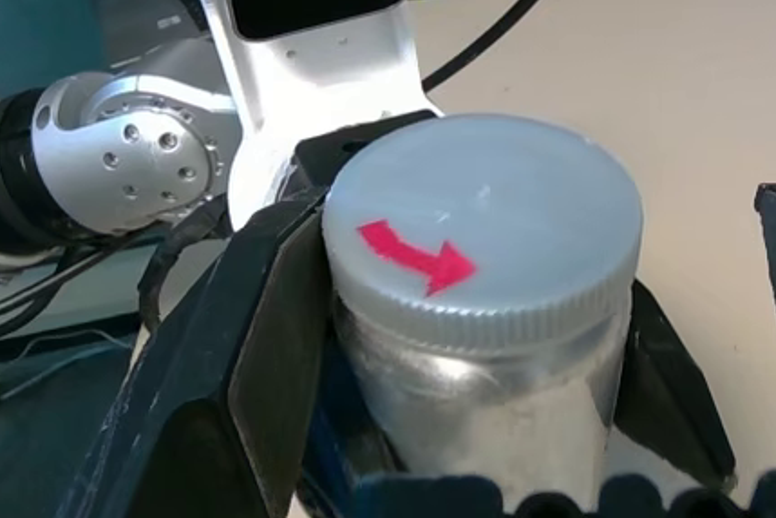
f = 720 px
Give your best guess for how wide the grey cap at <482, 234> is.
51 mm.
